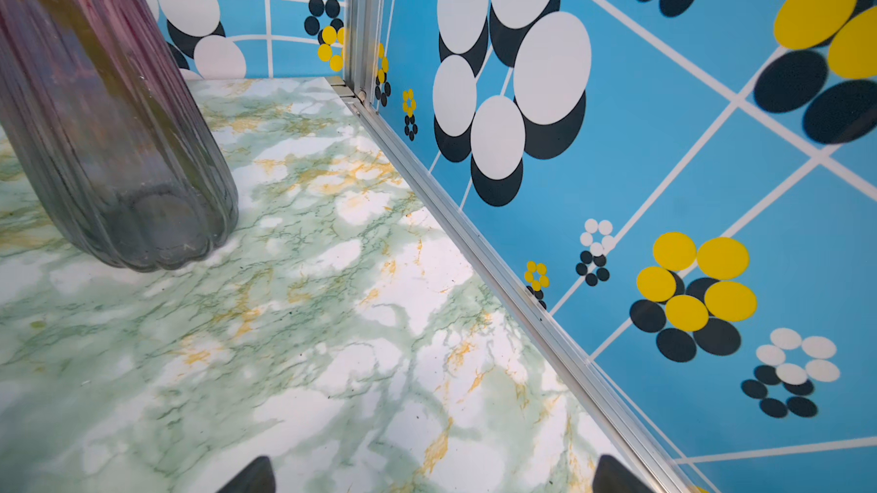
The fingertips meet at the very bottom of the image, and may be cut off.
> How far is the mauve vase @ (105, 152) beyond where the jaws currently end, along the gripper axis in mm? No need to be exact. Don't use digits.
one hundred twenty-six millimetres
> What planar nudge makes the fingers point straight at the mauve vase @ (105, 152) in mm? No need to be exact. Don't use digits.
one hundred seventy-six millimetres to the left and seventy millimetres up
